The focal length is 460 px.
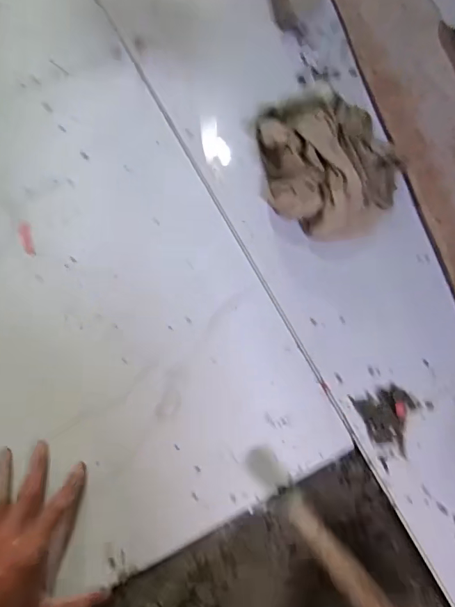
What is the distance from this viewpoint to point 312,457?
47.3cm

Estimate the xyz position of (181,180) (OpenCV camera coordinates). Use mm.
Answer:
(-58, -155, 575)

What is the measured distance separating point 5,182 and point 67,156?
0.273 ft

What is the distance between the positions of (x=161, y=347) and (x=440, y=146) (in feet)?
1.454

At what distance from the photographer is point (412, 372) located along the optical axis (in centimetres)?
50.4

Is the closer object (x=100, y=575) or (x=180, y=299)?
(x=100, y=575)

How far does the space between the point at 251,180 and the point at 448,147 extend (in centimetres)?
26.5

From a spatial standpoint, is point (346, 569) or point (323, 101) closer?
point (346, 569)

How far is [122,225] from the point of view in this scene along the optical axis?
0.561 m

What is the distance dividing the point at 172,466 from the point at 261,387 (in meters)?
0.123

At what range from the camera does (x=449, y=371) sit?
509 mm

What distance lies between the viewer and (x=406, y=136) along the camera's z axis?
60.9cm

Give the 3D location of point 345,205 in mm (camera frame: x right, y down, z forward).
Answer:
(136, -113, 527)

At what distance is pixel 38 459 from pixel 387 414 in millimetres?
364

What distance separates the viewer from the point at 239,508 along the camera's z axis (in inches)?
18.03

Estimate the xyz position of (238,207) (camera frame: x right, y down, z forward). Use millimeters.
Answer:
(13, -119, 562)

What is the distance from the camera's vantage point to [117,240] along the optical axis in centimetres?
55.6

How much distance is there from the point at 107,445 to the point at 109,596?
138 mm

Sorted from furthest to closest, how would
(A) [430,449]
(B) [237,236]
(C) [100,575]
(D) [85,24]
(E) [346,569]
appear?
(D) [85,24] → (B) [237,236] → (A) [430,449] → (C) [100,575] → (E) [346,569]

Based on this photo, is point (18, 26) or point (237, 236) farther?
point (18, 26)

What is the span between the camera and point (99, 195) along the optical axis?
57.2 centimetres

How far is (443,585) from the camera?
0.437m

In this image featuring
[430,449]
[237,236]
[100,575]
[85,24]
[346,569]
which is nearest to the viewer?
[346,569]
